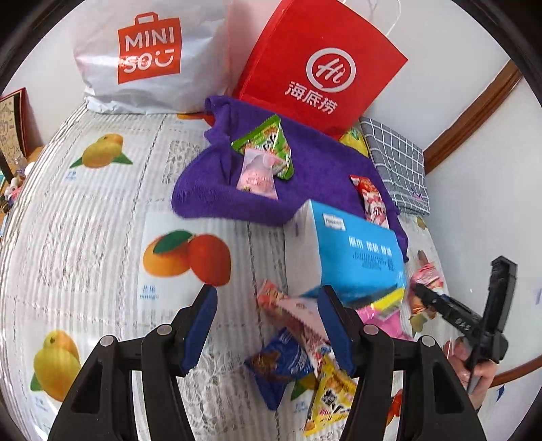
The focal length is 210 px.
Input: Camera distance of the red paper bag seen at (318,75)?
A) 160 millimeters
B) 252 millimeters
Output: B
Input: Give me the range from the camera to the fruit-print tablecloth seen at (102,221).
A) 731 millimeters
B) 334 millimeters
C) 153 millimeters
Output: C
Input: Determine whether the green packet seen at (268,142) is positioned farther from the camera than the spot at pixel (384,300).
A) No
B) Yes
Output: B
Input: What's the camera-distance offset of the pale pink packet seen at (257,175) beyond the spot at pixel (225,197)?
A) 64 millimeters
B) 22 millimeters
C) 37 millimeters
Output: C
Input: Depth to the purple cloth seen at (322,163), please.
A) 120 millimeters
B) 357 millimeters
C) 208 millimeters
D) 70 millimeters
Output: B
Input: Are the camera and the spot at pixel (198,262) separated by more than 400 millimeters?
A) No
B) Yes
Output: A
